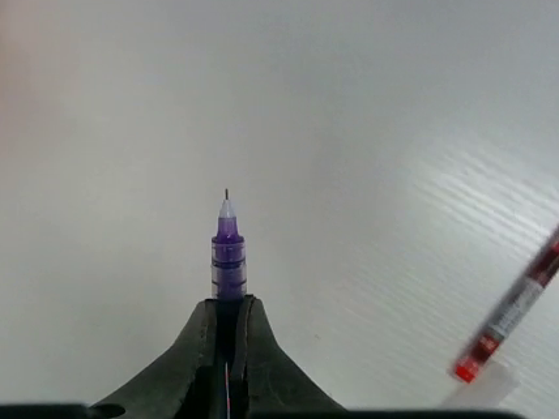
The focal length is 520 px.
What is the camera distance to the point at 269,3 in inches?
10.94

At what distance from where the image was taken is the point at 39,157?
286 millimetres

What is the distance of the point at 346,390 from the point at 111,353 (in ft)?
0.414

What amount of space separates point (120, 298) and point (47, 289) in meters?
0.044

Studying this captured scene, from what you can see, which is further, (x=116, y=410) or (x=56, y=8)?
(x=56, y=8)

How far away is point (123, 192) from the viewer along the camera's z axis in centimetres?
27.8

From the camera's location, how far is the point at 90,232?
0.278 meters

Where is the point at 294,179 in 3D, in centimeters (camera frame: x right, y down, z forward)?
(0.7, -1.5, 26.7)

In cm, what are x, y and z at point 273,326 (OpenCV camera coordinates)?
(-0.3, 6.0, 26.1)

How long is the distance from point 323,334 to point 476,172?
0.109 m

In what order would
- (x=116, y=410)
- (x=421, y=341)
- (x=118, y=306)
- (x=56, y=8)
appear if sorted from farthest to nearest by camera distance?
(x=56, y=8) → (x=118, y=306) → (x=421, y=341) → (x=116, y=410)

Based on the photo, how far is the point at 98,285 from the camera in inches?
10.82

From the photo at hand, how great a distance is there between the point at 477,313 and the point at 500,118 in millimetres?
95

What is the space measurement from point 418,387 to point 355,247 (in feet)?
0.245

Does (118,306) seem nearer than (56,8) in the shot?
Yes

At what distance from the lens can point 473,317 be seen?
250 mm

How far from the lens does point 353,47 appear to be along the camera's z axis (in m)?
0.270

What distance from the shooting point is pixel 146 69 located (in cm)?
28.3

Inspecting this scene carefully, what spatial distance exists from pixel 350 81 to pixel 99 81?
0.136m

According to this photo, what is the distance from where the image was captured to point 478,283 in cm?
25.2

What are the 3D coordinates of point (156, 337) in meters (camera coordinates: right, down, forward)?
(-0.066, 0.068, 0.268)

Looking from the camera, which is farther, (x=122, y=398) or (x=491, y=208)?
(x=491, y=208)

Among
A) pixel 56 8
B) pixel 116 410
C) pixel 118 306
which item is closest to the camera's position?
pixel 116 410
